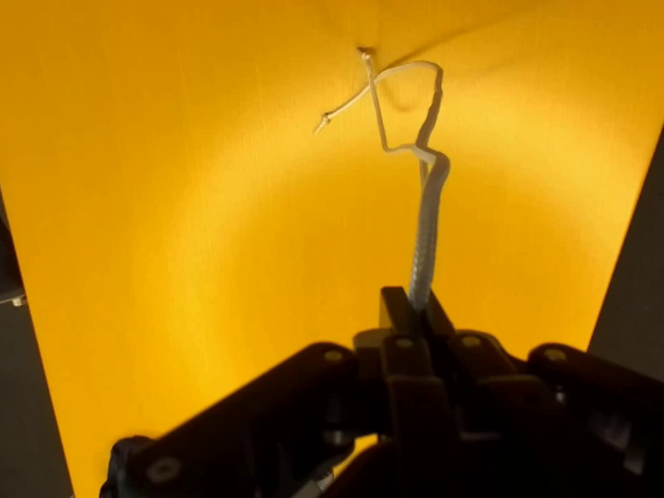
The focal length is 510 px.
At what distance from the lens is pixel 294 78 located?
631 mm

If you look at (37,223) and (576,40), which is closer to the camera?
(576,40)

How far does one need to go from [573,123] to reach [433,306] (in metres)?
0.521

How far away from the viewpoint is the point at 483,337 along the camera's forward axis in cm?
13.2

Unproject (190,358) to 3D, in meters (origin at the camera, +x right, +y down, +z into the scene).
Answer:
(-0.246, 0.191, 0.874)

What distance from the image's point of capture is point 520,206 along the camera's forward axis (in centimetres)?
63.8

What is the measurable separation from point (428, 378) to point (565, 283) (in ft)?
2.060

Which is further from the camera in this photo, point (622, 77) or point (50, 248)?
point (50, 248)

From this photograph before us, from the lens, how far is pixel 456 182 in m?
0.643

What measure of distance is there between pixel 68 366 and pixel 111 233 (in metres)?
0.333

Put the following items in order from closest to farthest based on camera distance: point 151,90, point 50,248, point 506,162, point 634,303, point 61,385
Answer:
point 506,162 → point 151,90 → point 50,248 → point 61,385 → point 634,303

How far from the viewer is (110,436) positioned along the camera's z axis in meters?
1.015

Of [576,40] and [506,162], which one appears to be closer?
[576,40]

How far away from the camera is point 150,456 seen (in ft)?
0.283

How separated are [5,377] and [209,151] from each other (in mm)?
2611

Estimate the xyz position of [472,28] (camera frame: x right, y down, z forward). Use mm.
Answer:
(154, -243, 567)

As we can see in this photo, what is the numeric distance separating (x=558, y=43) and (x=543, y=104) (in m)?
0.063

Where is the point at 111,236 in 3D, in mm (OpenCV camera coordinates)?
(-350, -19, 794)

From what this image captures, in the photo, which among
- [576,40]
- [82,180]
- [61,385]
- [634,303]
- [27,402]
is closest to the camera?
[576,40]

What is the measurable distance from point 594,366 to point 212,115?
63.1 centimetres

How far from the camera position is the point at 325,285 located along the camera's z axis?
747 millimetres

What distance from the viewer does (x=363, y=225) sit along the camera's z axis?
692 millimetres

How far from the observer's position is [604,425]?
112 millimetres
